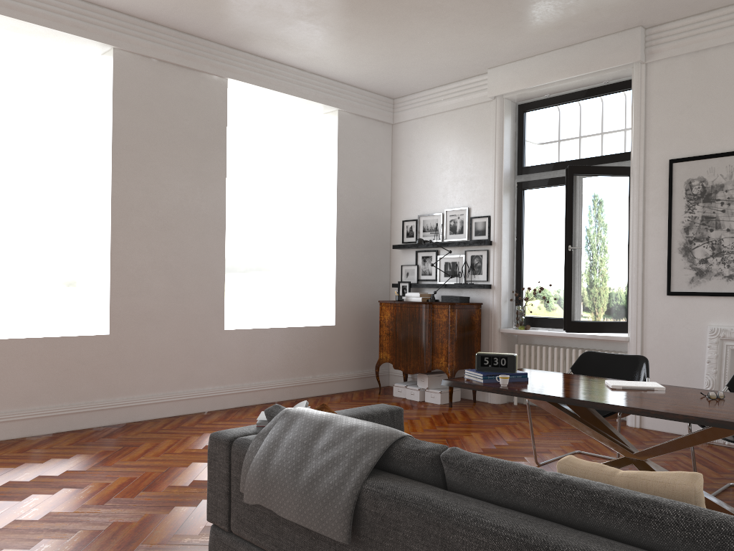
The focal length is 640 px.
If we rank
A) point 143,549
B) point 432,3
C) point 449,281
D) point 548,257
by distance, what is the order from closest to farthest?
point 143,549 → point 432,3 → point 548,257 → point 449,281

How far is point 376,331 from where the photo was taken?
343 inches

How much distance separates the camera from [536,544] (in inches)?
73.1

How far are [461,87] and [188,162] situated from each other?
3.52 m

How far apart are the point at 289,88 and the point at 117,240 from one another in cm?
280

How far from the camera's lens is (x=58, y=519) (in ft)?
12.1

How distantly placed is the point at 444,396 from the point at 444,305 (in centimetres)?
110

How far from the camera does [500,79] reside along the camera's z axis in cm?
744

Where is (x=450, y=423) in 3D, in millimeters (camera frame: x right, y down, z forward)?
(849, 1363, 6459)

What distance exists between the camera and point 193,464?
4.85 metres

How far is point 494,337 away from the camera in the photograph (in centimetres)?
761

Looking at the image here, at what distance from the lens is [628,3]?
5795 mm

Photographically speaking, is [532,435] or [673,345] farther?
[673,345]

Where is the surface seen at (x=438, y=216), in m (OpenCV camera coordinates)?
(0.92, -0.95, 8.24)

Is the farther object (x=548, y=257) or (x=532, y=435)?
(x=548, y=257)

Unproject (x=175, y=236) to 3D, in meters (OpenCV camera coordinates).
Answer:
(-1.99, -0.55, 6.63)

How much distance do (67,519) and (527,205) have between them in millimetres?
5896

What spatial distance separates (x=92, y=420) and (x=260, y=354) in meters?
1.99

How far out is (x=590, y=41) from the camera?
6648 mm

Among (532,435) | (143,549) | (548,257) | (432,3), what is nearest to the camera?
(143,549)

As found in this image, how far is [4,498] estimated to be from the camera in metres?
4.03

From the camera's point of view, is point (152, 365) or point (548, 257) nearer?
point (152, 365)

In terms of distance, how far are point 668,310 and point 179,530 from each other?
4928 mm
